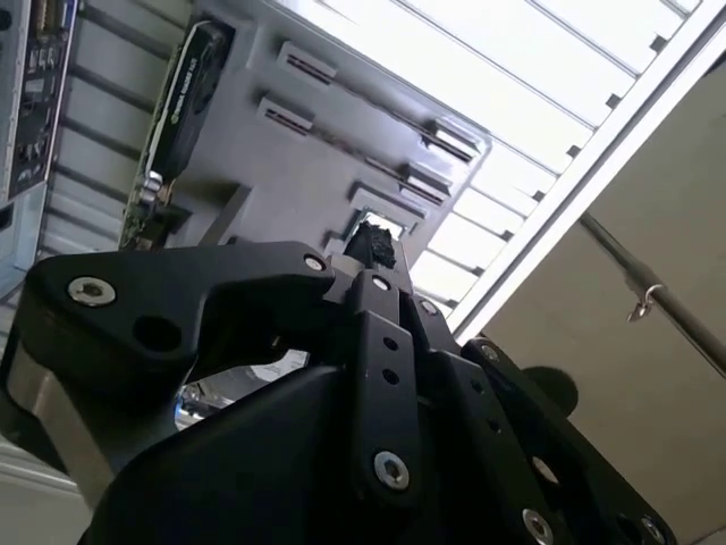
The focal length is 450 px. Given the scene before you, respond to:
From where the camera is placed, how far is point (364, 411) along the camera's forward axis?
0.071 metres

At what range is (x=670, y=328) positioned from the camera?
4.867 feet

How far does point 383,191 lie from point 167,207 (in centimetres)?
16.7

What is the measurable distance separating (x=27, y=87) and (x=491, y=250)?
1.112 feet

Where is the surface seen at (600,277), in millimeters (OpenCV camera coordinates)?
(737, 19, 1376)

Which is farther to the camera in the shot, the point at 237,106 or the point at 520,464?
the point at 237,106

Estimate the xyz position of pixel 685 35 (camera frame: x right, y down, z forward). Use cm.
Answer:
(21.0, -15.3, 28.9)

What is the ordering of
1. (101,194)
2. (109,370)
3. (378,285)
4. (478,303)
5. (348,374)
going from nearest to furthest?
(109,370), (348,374), (378,285), (101,194), (478,303)

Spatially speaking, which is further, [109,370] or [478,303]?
[478,303]

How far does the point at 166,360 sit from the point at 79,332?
0.041 feet

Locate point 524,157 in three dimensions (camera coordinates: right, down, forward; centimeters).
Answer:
(12.1, -8.5, 33.3)

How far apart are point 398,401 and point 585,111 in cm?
31.3

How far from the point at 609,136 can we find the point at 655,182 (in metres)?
1.074

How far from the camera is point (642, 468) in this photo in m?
1.906

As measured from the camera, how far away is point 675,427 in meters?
1.762

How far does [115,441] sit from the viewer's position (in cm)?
6.2

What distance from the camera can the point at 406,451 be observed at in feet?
0.223

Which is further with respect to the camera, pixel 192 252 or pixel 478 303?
pixel 478 303

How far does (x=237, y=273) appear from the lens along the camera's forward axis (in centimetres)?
9.1

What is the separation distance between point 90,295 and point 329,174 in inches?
10.87

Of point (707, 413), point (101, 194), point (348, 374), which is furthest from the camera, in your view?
point (707, 413)

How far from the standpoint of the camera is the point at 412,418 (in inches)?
2.97

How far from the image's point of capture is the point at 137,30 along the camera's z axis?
291 millimetres
